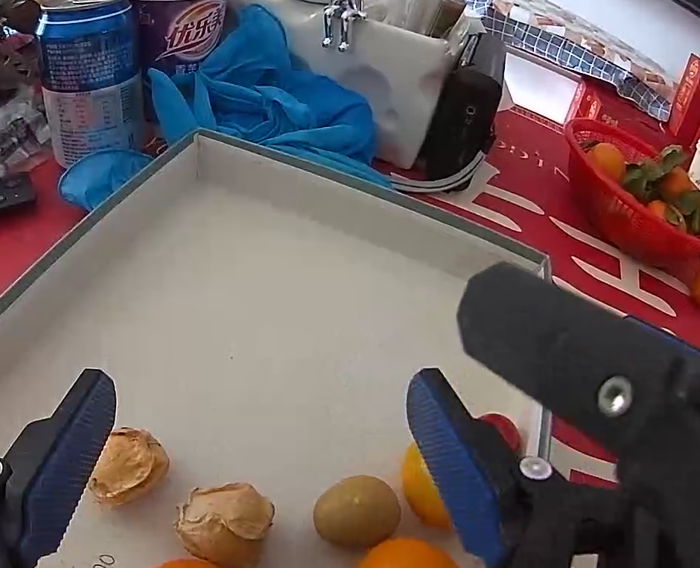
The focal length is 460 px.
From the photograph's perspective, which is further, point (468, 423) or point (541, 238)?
point (541, 238)

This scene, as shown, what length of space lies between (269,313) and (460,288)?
106 mm

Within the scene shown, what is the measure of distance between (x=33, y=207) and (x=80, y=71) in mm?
88

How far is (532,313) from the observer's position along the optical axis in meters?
0.073

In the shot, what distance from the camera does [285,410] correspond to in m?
0.176

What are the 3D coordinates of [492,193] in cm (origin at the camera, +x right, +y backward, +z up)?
(11.0, -33.1, 6.6)

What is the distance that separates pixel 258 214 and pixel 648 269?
30.5 cm

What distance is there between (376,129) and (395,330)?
15.2 cm

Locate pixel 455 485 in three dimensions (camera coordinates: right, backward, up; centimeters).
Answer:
(2.4, -8.8, -4.2)

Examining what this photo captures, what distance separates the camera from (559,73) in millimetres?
1348

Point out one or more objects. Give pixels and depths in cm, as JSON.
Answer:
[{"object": "kiwi", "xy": [357, 510], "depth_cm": 13.2}, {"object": "shallow grey box", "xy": [153, 202], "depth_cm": 22.0}, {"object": "blue can", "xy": [89, 76], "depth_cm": 20.3}]

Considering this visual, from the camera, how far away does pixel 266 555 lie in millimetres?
135

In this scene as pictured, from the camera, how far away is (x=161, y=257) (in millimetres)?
214

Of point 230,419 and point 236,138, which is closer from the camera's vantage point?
point 230,419

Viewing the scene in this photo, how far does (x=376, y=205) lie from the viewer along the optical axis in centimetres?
24.2

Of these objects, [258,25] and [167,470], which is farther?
[258,25]

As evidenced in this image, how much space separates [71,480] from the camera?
0.074 meters

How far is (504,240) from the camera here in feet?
0.762
